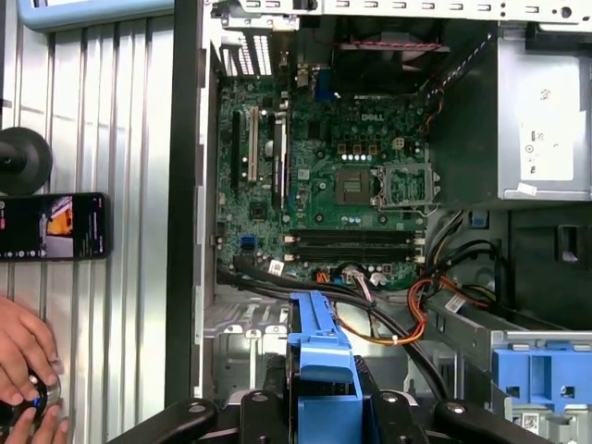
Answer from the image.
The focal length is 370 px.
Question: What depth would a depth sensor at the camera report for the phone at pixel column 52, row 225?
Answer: Roughly 43.0 cm.

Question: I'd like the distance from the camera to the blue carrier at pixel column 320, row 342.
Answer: It's 13.2 cm away.

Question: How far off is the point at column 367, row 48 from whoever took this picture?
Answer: Roughly 29.3 cm.

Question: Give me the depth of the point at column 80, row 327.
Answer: Estimated at 44.1 cm.

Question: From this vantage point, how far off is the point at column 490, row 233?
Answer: Close to 44.3 cm.

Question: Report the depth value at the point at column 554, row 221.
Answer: 36.2 cm from the camera.

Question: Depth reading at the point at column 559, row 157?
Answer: Approximately 29.3 cm.

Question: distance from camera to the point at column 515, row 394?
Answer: The depth is 28.0 cm.

